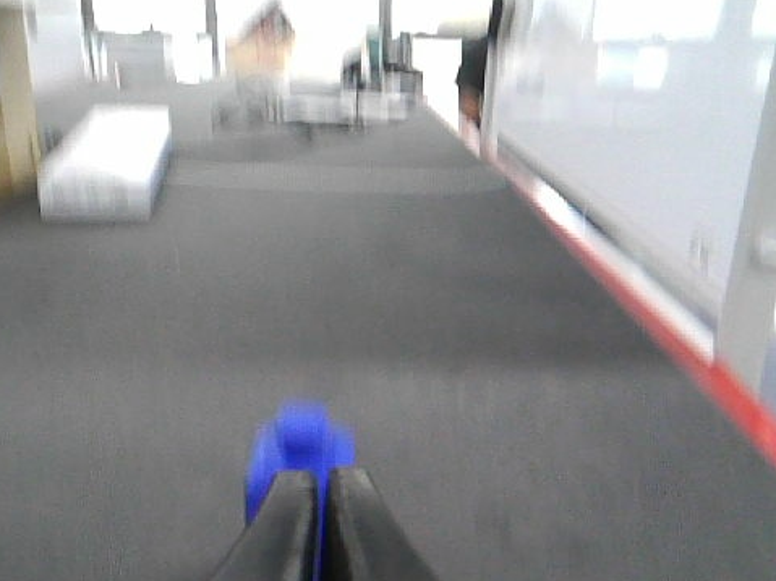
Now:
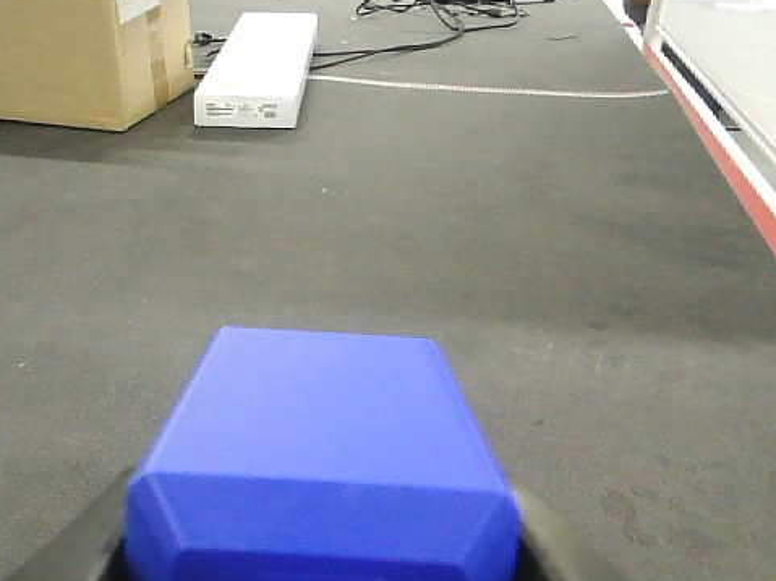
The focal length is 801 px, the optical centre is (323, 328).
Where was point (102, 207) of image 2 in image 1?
out of view
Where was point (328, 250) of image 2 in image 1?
[182, 311]
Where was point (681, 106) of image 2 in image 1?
[517, 186]
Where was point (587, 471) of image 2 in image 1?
[459, 488]
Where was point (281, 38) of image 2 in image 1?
[133, 131]
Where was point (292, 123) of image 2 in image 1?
[145, 216]
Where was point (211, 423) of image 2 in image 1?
moved
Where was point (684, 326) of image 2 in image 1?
[539, 357]
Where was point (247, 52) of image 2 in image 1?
[97, 142]
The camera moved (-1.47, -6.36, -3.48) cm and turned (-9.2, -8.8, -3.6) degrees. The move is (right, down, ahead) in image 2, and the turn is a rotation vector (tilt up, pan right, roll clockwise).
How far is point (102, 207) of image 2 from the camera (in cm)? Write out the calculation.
Same point in image 1: out of view, so can't triangulate
Depth: about 85.3 cm
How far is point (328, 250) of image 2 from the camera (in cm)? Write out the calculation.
Same point in image 1: (182, 311)
Lens distortion: small
Without the rotation = (182, 311) rotated by (9.2, 8.8, 3.6) degrees = (311, 177)
Shift in y = 177 - 250 = -73 px
Pixels from centre = 177 - 328 = -151 px
Depth = (focal length * move down - pixels from centre * move ahead) / shift = (801 * (-6.36) - (-151) * (-3.48)) / (-73) = (-5094.36 - 525.48) / (-73) = -5619.84 / (-73) = 77.0 cm
